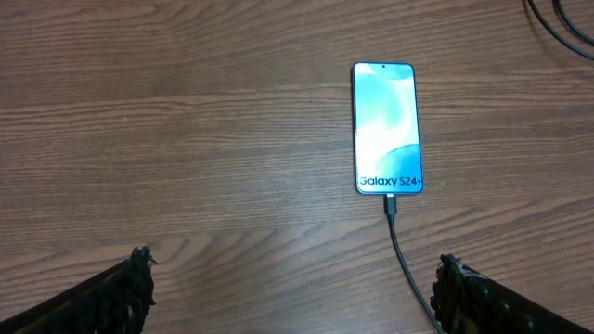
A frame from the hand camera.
Can you tell whether the phone at (388, 161) is broader than 4 in? Yes or no?
Answer: no
I need the length of the phone at (388, 161). Report lengths in inches. Round it. Answer in a sentence.
Answer: I'd guess 6 in.
